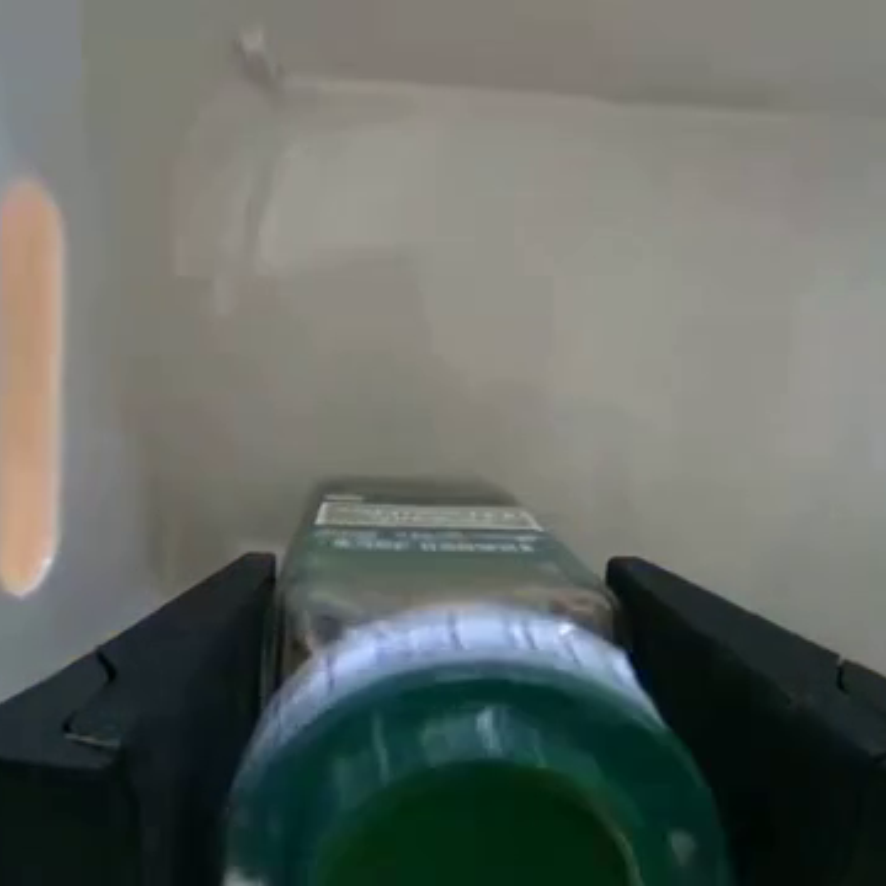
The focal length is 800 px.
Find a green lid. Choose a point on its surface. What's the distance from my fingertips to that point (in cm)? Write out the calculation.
Where the fingertips would meet: pixel (437, 590), depth ≈ 11.0 cm
Green lid: pixel (468, 759), depth ≈ 6.2 cm
Ahead = object depth - fingertip depth = 6.2 - 11.0 = -4.8 cm
Right of the fingertips ≈ -0.2 cm
Down from the fingertips ≈ 0.5 cm
Total distance = sqrt(ahead^2 + right^2 + down^2) = sqrt((-4.8)^2 + (-0.2)^2 + 0.5^2) = 4.8 cm
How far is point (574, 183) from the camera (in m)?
0.162
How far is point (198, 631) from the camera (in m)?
0.080
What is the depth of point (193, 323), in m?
0.165
